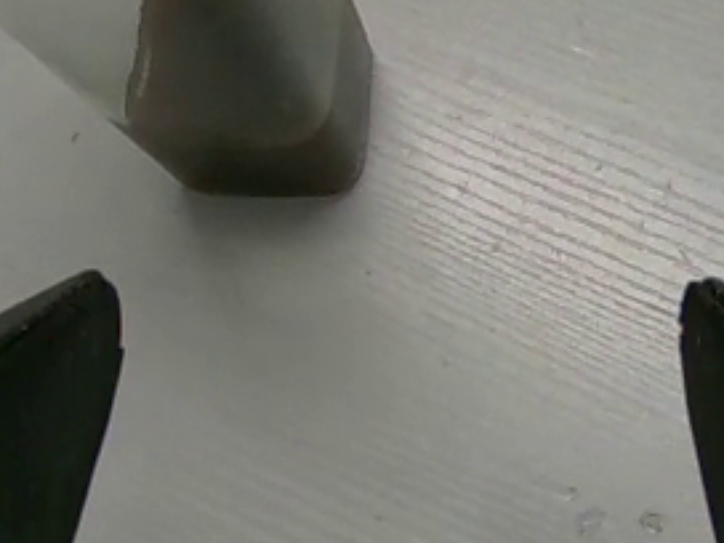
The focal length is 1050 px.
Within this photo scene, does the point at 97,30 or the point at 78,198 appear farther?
the point at 78,198

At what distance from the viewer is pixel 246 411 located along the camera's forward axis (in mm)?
278

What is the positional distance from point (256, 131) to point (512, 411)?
0.313 feet

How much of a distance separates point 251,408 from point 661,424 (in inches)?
4.12

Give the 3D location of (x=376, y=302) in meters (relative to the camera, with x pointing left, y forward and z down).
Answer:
(-0.004, 0.278, 0.008)

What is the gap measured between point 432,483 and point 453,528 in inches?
0.48

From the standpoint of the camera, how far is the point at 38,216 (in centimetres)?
30.0

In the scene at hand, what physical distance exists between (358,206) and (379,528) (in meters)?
0.084

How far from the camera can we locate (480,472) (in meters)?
0.264

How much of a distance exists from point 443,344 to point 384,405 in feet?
0.071

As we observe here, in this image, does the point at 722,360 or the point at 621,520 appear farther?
the point at 621,520

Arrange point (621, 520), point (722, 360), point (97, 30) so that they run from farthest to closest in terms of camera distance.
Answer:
point (621, 520) → point (97, 30) → point (722, 360)

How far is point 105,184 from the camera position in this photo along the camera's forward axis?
29.9cm

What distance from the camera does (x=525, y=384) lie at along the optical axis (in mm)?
267

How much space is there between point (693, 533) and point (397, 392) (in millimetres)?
80

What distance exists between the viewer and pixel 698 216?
268 millimetres

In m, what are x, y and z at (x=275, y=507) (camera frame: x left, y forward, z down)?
(0.021, 0.271, 0.059)

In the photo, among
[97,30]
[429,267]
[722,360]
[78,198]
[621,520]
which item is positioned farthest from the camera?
[78,198]

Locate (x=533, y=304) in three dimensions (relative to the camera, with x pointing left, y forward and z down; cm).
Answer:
(-4.5, 27.1, 0.9)

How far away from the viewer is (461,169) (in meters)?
0.282

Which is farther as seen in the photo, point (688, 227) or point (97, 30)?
point (688, 227)

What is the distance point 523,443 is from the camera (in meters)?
0.264

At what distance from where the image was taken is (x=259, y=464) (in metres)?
0.274
